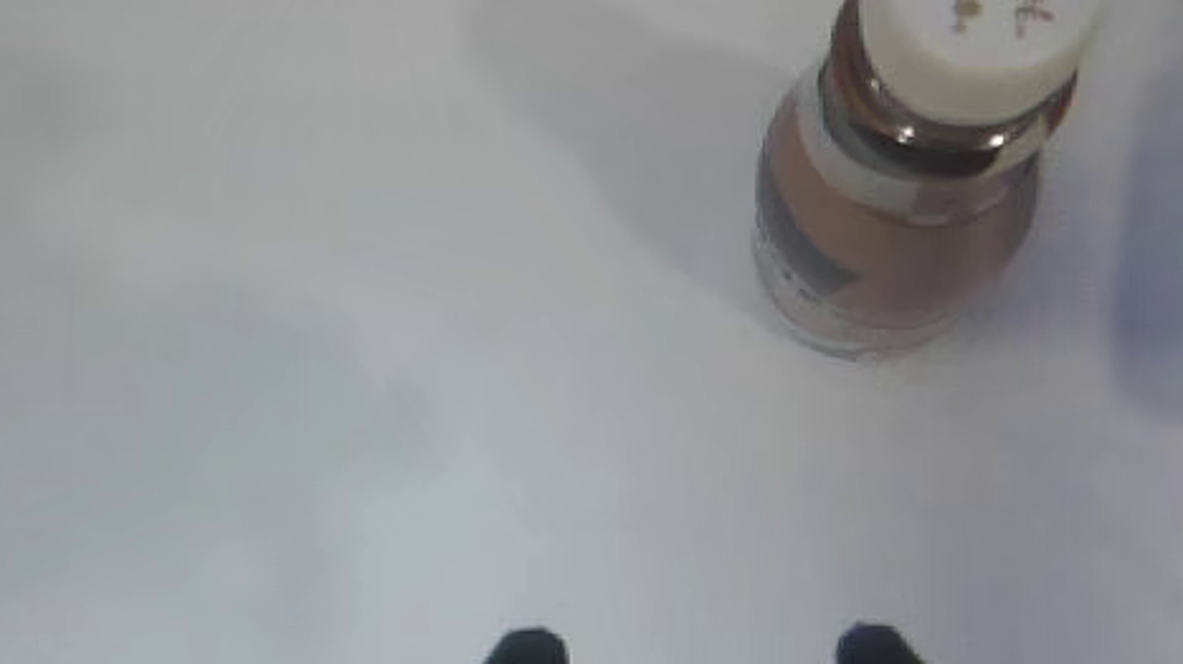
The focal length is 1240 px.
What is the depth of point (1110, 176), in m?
0.328
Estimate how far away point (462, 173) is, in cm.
33.7
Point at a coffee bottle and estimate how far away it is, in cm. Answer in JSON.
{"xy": [928, 115], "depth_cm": 18.0}
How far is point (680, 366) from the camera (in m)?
0.327
